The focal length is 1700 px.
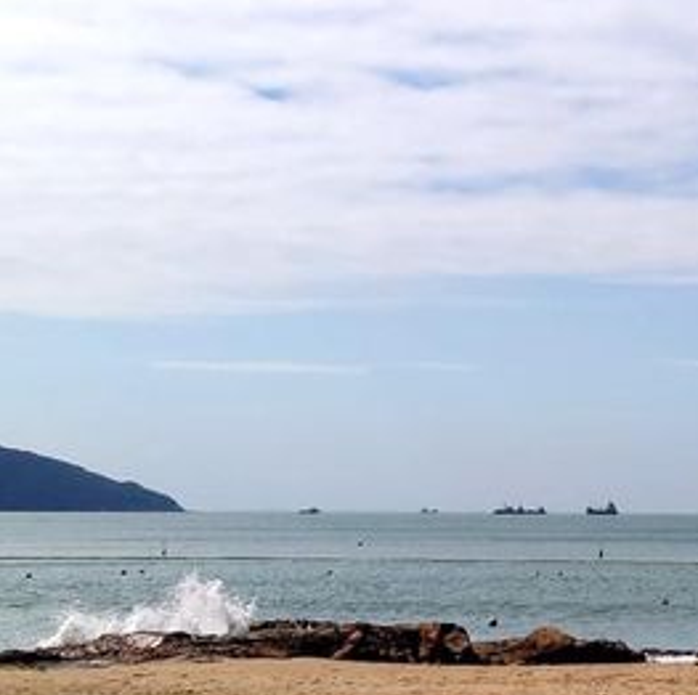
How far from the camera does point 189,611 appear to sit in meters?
48.1

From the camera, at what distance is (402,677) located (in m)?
28.5

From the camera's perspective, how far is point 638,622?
60.0 meters

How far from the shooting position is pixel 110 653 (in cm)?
3402

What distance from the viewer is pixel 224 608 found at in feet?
162

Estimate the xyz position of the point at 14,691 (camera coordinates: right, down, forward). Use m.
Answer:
(-4.70, 4.87, 25.42)

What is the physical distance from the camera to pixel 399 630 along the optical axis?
114ft

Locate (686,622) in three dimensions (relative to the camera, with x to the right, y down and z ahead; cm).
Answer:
(1188, 969, 5987)

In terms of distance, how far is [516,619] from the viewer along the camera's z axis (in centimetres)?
6213

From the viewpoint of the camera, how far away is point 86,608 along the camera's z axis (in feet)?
244

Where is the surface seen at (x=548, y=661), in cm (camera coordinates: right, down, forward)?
(379, 594, 3249)

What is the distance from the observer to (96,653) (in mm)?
33917
